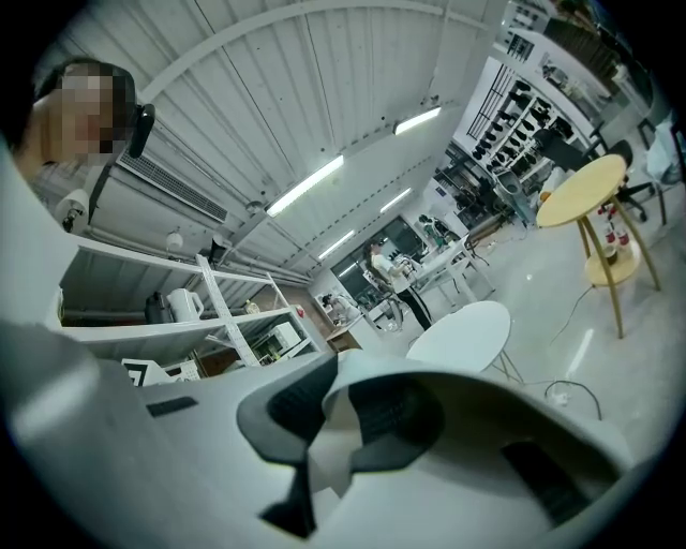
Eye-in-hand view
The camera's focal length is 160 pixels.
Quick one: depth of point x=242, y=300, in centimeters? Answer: 183.5 centimeters.
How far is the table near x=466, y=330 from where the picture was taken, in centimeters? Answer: 53.8 centimeters.
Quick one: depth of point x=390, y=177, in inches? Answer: 147.8 inches.
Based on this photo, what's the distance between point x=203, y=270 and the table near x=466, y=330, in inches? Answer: 62.6 inches.
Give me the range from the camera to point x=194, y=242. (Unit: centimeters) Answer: 142.3 centimeters.
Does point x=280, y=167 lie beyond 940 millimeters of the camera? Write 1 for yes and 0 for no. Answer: 1
